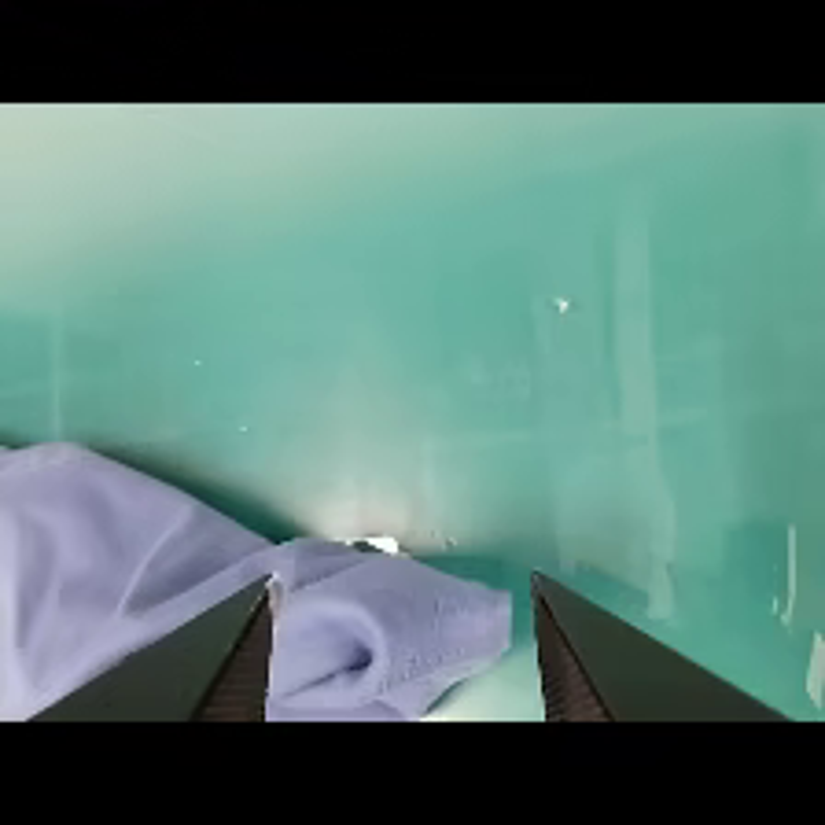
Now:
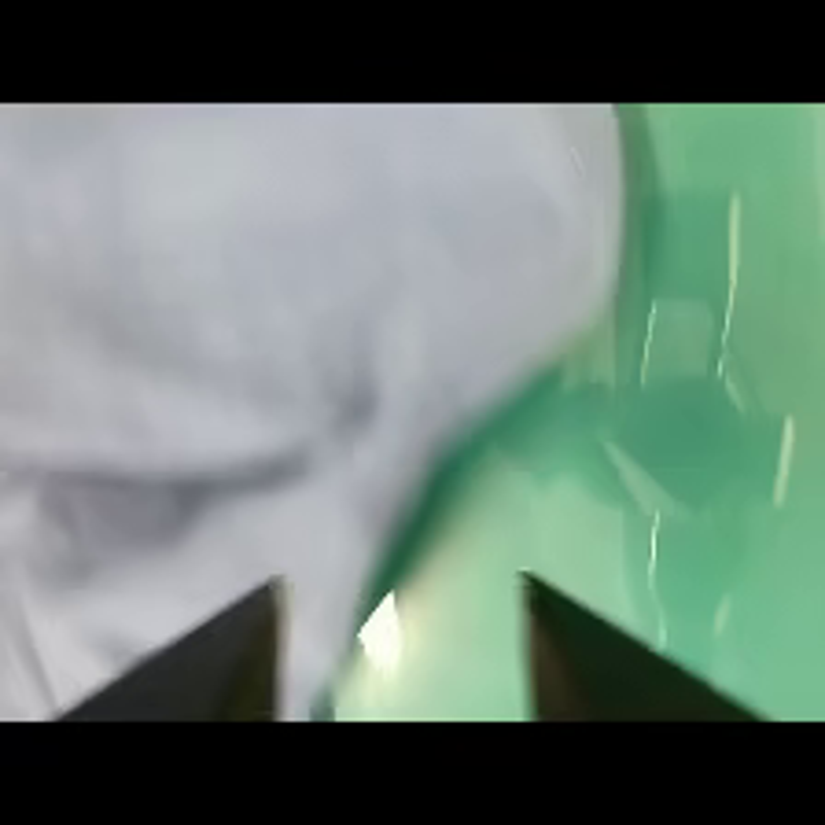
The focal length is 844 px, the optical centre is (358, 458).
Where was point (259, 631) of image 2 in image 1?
on the gripper
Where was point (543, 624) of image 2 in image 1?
on the gripper
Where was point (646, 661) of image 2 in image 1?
on the gripper
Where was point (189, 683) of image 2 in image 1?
on the gripper
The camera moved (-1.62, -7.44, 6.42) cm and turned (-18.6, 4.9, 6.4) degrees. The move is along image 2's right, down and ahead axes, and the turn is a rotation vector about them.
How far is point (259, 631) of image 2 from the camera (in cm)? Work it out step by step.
Same point in image 1: it moves with the camera, so can't triangulate
Estimated depth ≈ 16.9 cm
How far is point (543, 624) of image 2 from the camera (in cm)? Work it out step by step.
Same point in image 1: it moves with the camera, so can't triangulate
Estimated depth ≈ 17.1 cm
